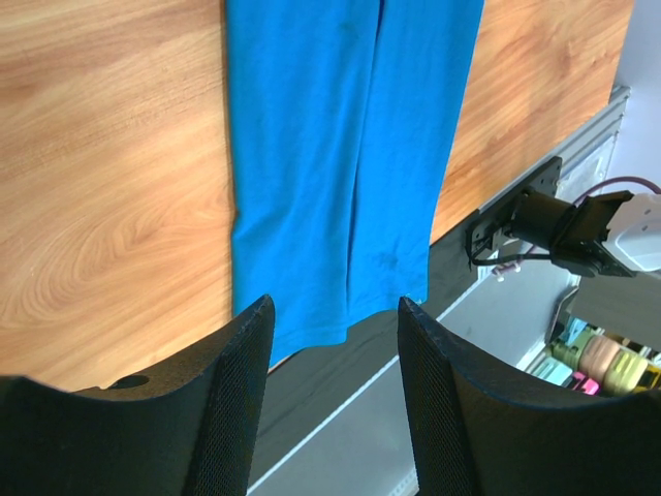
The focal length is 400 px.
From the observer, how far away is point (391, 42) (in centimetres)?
28.0

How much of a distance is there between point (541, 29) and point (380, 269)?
0.29 meters

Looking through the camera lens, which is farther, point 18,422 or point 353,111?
point 353,111

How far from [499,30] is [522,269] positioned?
38.8cm

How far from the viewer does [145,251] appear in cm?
23.3

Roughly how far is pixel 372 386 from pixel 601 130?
52.9cm

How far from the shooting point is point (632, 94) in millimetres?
621

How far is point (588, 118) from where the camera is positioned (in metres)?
0.57

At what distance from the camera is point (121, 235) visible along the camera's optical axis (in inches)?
8.68

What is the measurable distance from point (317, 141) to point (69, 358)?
0.20 m

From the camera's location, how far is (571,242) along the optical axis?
0.43m

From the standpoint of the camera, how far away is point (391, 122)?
311 millimetres

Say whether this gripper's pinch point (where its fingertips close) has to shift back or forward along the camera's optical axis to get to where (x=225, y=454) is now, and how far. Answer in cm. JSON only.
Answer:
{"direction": "back", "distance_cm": 6.3}

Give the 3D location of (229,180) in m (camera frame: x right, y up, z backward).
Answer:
(-0.067, 0.044, -0.249)

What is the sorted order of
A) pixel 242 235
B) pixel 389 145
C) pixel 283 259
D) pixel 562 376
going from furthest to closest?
pixel 562 376
pixel 389 145
pixel 283 259
pixel 242 235

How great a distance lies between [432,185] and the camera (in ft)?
1.24

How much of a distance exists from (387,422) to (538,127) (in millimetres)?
421

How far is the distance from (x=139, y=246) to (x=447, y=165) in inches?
11.30

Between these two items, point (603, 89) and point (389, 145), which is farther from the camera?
point (603, 89)

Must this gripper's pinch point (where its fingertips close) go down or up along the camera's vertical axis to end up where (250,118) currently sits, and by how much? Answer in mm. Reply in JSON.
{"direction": "up", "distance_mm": 98}

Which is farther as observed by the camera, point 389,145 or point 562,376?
point 562,376

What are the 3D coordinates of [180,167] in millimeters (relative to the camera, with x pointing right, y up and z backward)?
(-89, 47, -226)

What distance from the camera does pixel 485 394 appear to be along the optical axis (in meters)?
0.07

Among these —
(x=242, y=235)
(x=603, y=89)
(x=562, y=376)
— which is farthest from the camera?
(x=562, y=376)

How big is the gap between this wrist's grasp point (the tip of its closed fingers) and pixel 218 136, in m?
0.14

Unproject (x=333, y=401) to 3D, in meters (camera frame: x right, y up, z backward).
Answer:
(-0.005, -0.161, -0.430)

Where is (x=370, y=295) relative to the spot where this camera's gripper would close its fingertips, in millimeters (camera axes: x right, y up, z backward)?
(32, -21, -230)
